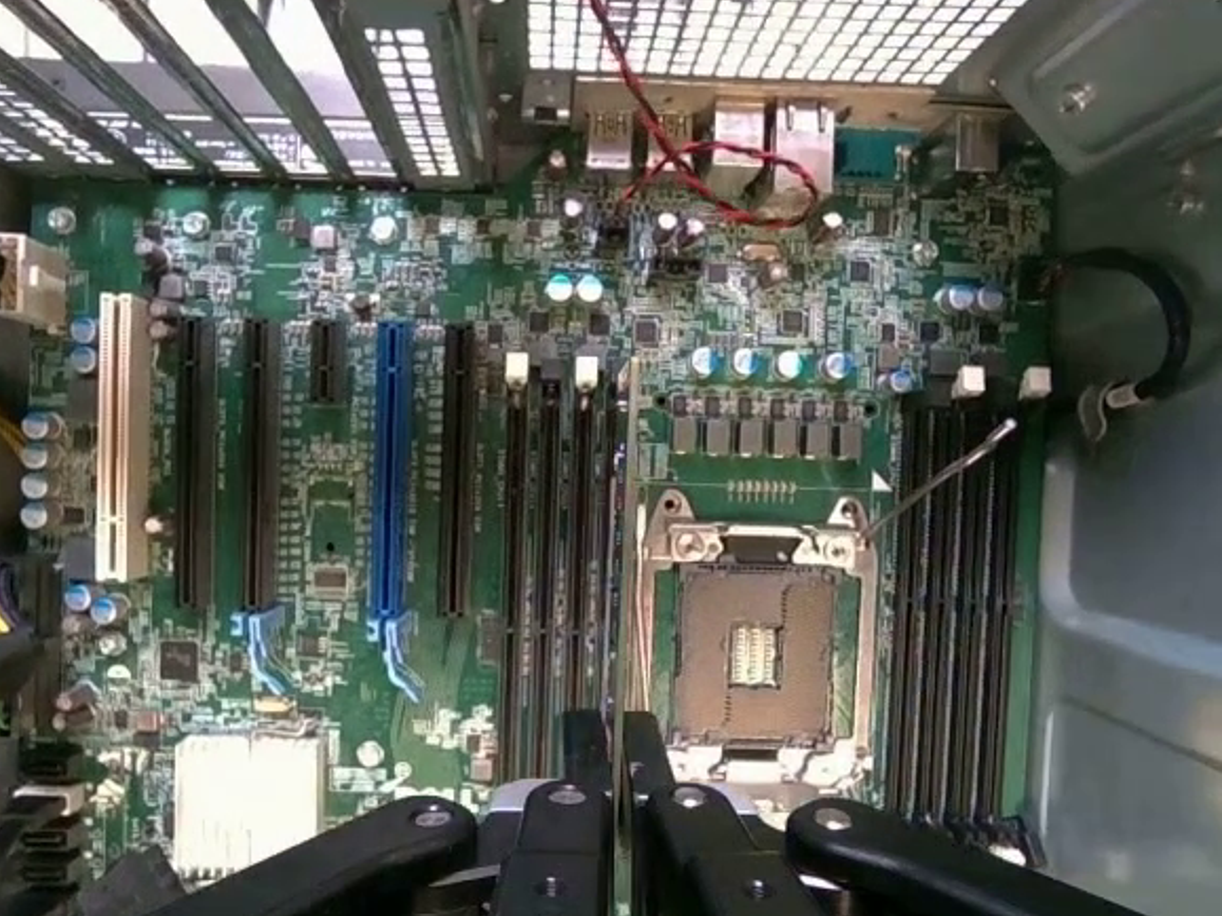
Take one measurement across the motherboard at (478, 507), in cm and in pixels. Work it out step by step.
Real size ≈ 32.1 cm
Endpoints: (29, 538), (1040, 469)
Size in the image = √((1040 - 29)² + (538 - 469)²) = 1013 px
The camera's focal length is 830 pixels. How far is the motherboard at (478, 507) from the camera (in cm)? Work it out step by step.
Depth = focal length × real size / size in the image = 830 × 32.1 / 1013 = 26.3 cm
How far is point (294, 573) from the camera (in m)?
0.262
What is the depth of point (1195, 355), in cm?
20.8
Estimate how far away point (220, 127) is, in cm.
21.9
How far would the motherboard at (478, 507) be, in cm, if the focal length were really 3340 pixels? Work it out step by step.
Depth = focal length × real size / size in the image = 3340 × 32.1 / 1013 = 105.8 cm
